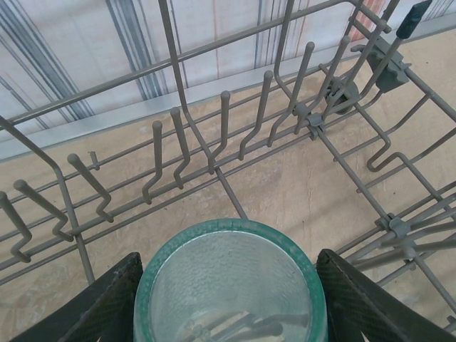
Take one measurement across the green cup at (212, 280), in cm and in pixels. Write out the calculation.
True span ≈ 5.2 cm
Endpoints: (140, 280), (319, 280)
Span in pixels = 319 - 140 = 179 px
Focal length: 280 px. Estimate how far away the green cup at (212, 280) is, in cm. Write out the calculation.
Depth = focal length × true span / span in pixels = 280 × 5.2 / 179 = 8.1 cm
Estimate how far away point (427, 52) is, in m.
0.323
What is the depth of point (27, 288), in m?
0.213
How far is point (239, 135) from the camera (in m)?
0.272
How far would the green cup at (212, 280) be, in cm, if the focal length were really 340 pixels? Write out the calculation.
Depth = focal length × true span / span in pixels = 340 × 5.2 / 179 = 9.9 cm
